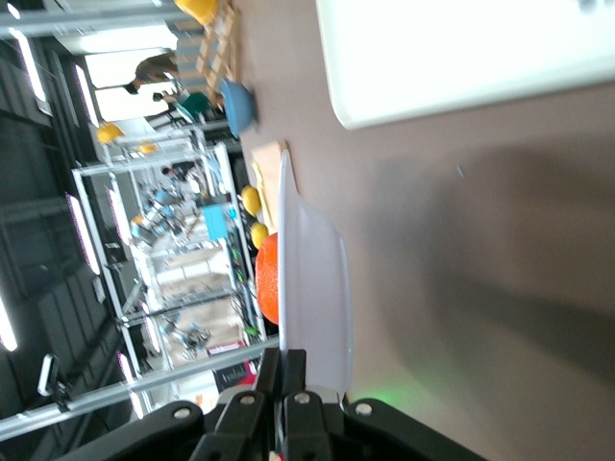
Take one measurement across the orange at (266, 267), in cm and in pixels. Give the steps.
Physical span ≈ 5.4 cm
Opposite edges: (266, 238), (267, 318)
Apparent span = sqrt((267 - 266)^2 + (318 - 238)^2) = 80 px
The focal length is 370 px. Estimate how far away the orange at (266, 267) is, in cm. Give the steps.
Distance from the camera = focal length * physical span / apparent span = 370 * 5.4 / 80 = 25.0 cm
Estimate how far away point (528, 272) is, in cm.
21.9
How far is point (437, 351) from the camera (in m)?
0.34
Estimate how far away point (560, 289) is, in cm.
20.1
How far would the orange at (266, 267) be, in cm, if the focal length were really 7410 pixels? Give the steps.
Distance from the camera = focal length * physical span / apparent span = 7410 * 5.4 / 80 = 500.2 cm
